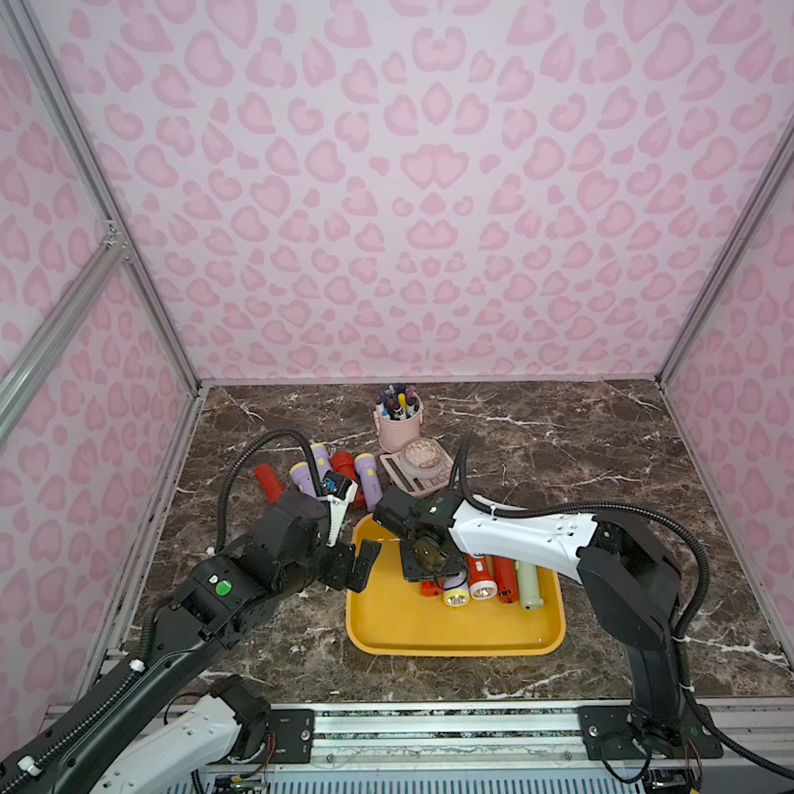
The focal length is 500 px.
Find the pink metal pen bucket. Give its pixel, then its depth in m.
(396, 437), 1.074 m
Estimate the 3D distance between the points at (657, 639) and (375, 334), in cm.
85.4
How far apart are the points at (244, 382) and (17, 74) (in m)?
0.695
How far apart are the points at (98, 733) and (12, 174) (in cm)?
76.2
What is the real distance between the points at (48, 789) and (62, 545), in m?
0.525
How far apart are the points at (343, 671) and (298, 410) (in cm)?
59.0
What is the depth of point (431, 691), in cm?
79.1
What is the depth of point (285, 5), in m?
0.724
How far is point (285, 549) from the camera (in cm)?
54.2
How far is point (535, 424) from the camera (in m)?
1.150
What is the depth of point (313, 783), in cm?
71.5
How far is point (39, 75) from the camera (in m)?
0.740
